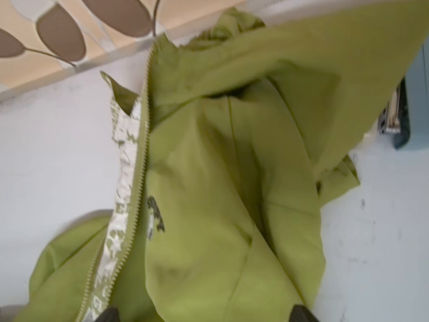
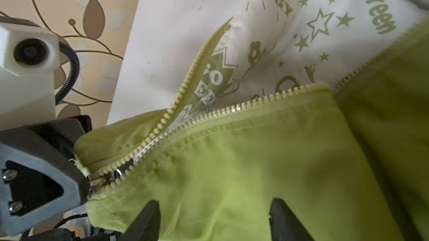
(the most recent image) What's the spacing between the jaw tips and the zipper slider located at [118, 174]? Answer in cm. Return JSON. {"value_cm": 8.2}
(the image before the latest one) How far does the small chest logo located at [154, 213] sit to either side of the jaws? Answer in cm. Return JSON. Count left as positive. {"left_cm": 4.4}
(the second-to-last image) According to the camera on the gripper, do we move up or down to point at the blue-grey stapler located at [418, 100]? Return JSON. {"value": "up"}
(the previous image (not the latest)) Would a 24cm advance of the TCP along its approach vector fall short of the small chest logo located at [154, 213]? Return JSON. {"value": false}
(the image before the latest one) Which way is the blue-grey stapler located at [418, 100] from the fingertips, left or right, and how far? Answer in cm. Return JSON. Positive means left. {"left_cm": -19.8}
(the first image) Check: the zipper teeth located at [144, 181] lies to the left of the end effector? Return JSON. {"value": true}
